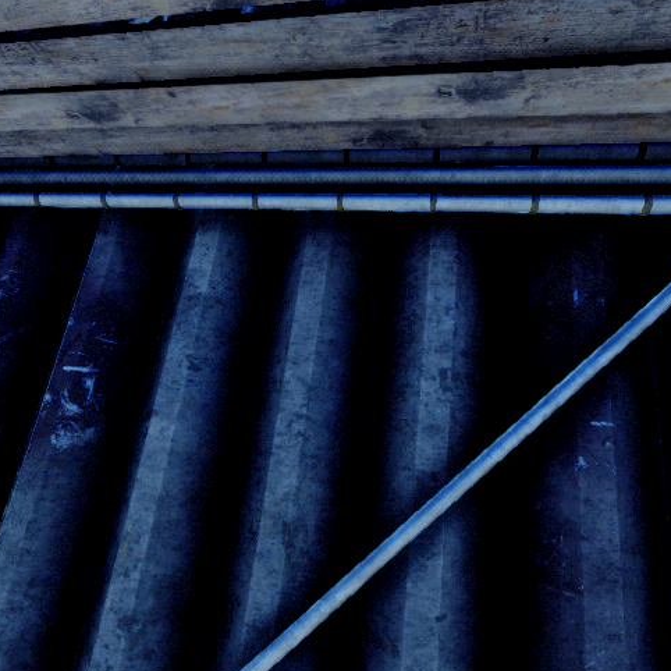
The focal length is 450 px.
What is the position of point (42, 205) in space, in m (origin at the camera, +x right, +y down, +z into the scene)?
(-1.34, -0.60, 1.99)

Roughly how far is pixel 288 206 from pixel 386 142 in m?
0.44

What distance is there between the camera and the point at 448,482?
4.87ft

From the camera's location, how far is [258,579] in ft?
4.87

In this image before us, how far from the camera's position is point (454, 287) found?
1662mm

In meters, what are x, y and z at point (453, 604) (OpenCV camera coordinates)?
(0.36, 0.83, 1.41)

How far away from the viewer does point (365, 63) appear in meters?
1.29

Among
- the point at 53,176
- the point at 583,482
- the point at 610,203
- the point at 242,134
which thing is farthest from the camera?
the point at 53,176

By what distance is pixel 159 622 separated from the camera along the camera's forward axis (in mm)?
1563

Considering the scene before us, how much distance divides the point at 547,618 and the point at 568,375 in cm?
74

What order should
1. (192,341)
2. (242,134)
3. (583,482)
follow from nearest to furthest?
(583,482), (242,134), (192,341)

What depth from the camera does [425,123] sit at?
1492 mm

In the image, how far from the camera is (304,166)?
6.71 ft

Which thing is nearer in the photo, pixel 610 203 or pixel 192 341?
pixel 610 203

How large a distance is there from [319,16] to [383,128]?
1.48 ft

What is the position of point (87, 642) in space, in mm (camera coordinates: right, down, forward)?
(-878, 1078, 1593)

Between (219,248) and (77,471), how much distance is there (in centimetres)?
107

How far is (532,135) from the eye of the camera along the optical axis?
1.49m

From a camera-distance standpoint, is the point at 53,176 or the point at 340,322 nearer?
the point at 340,322

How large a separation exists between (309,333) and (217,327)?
414 millimetres

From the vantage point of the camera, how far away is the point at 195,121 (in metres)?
1.58

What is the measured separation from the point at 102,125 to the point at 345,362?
1.30 meters

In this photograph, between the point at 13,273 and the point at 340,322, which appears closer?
the point at 340,322
